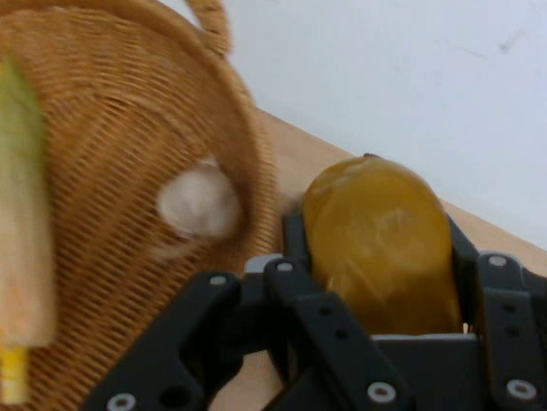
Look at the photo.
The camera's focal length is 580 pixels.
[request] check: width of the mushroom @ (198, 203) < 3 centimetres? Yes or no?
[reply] No
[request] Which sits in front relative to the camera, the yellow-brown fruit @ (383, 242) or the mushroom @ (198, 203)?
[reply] Should be the yellow-brown fruit.
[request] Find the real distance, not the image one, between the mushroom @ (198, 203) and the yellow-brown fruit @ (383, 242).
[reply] Close to 177 millimetres.
